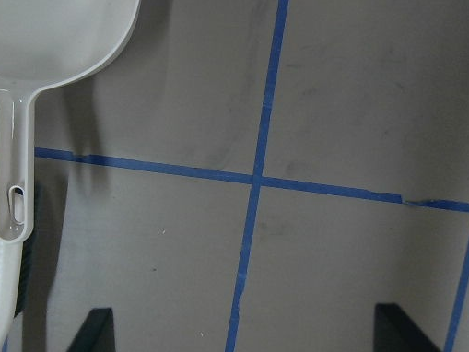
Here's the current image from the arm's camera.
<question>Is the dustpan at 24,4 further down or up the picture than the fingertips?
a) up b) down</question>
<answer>a) up</answer>
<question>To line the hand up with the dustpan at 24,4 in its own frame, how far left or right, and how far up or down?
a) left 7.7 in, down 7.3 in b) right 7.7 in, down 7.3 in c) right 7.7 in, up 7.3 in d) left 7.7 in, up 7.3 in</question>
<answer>d) left 7.7 in, up 7.3 in</answer>
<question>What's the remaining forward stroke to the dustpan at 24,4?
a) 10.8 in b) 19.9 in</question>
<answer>a) 10.8 in</answer>
